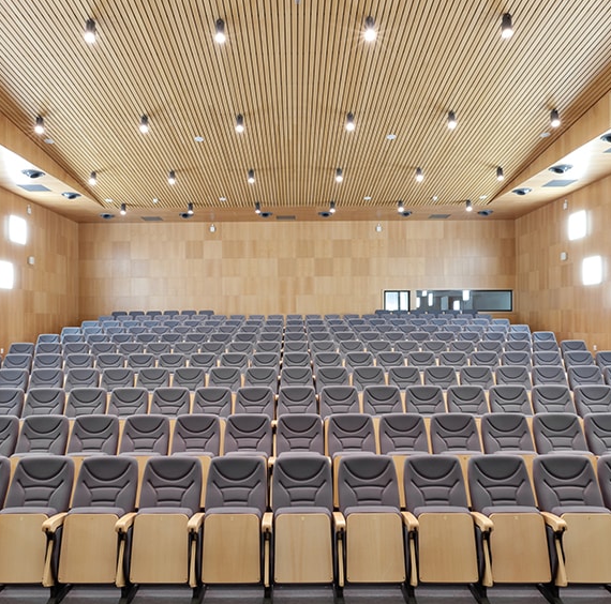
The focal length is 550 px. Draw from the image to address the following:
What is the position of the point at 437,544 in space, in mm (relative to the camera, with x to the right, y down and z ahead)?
(841, 1543, 3475)

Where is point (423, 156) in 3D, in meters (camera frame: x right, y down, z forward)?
(2.39, -2.93, 11.10)

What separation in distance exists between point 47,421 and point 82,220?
12.1 m

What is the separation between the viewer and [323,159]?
11242 mm

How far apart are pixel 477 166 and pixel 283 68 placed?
213 inches

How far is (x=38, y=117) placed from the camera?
352 inches

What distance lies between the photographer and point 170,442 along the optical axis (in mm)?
5026

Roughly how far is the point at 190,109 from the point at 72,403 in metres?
5.34

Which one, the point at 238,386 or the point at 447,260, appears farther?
the point at 447,260

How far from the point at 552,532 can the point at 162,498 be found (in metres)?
2.62

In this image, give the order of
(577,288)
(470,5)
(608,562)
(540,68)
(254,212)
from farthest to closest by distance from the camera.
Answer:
(254,212) → (577,288) → (540,68) → (470,5) → (608,562)

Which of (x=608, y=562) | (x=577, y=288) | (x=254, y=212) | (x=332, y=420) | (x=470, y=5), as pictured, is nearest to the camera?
(x=608, y=562)

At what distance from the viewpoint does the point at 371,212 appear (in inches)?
601

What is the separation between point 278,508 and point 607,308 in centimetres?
985

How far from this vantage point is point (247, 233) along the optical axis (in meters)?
16.2

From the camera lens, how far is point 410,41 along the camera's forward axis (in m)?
7.32

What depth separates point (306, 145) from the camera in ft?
34.6

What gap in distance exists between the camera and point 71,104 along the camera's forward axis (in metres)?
8.70

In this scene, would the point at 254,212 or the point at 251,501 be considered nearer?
the point at 251,501

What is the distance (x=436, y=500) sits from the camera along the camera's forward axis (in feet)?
12.7

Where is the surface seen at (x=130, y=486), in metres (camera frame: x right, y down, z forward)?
(-1.24, 1.31, 3.87)

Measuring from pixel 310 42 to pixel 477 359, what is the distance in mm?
5043

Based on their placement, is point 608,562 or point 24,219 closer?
point 608,562
